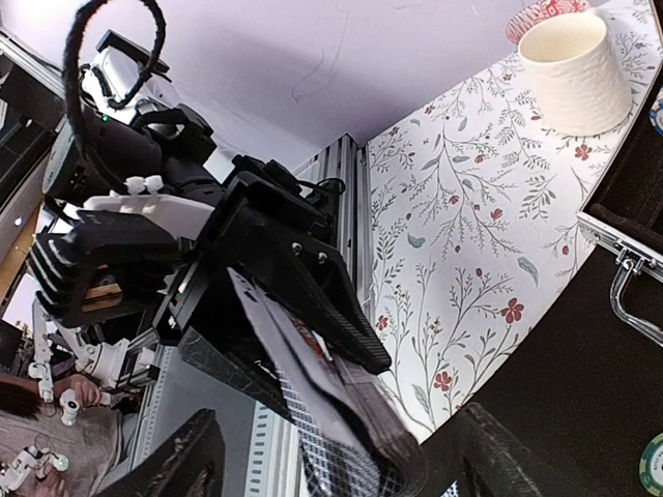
**From the fingertips, how far forward (along the gripper axis) is the floral cloth near 480,188? Give it in cm. Tell me briefly.**
About 26.0 cm along the axis.

**Lateral shift needed to align the end effector with the floral cloth near 480,188? Give it in cm. Tell me briefly.**
Should be 14.7 cm right.

